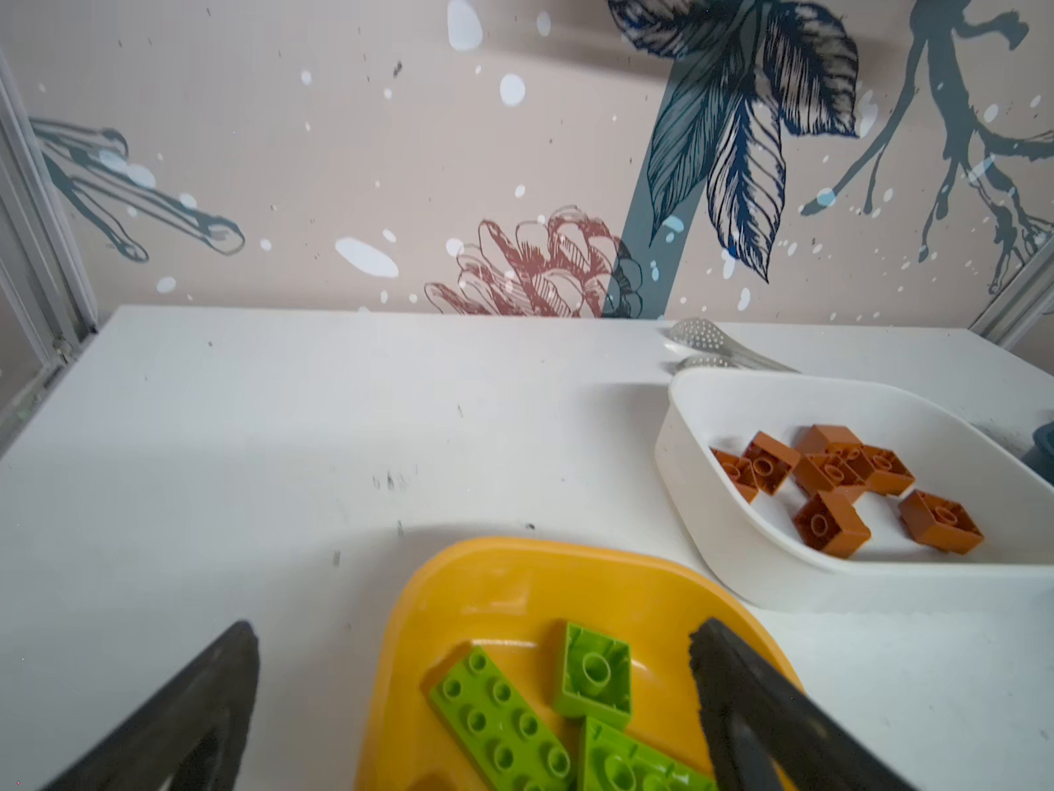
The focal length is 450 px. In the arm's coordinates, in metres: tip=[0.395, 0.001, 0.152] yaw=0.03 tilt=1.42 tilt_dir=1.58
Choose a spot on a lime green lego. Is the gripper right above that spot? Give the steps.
Lime green lego: at (513, 748)
Going straight down, the gripper lands: below the picture
Error right in the picture ≈ 0.034 m
Error up in the picture ≈ 0.022 m
Picture right, in the arm's axes = (cos(yaw), sin(yaw)) = (cos(0.03), sin(0.03)) = (1.000, 0.030)
Picture up, in the arm's axes = (-sin(yaw), cos(yaw)) = (-0.030, 1.000)
Move = error right × picture right + error up × picture up = 0.034 × (1.000, 0.030) + 0.022 × (-0.030, 1.000) = (0.033, 0.023) m
Goal = tip + move = (0.395, 0.001) + (0.033, 0.023) = (0.428, 0.024) m
Length of the move = √(0.033² + 0.023²) = 0.040 m
Lined up (within 0.02 m)? 0.040 ≥ 0.02, so no
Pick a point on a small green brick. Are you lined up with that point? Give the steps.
Small green brick: at (618, 764)
Going straight down, the gripper lands: below the picture
Error right in the picture ≈ 0.079 m
Error up in the picture ≈ 0.018 m
Picture right, in the arm's axes = (cos(yaw), sin(yaw)) = (cos(0.03), sin(0.03)) = (1.000, 0.030)
Picture up, in the arm's axes = (-sin(yaw), cos(yaw)) = (-0.030, 1.000)
Move = error right × picture right + error up × picture up = 0.079 × (1.000, 0.030) + 0.018 × (-0.030, 1.000) = (0.078, 0.020) m
Goal = tip + move = (0.395, 0.001) + (0.078, 0.020) = (0.473, 0.021) m
Length of the move = √(0.078² + 0.020²) = 0.081 m
Lined up (within 0.02 m)? 0.081 ≥ 0.02, so no
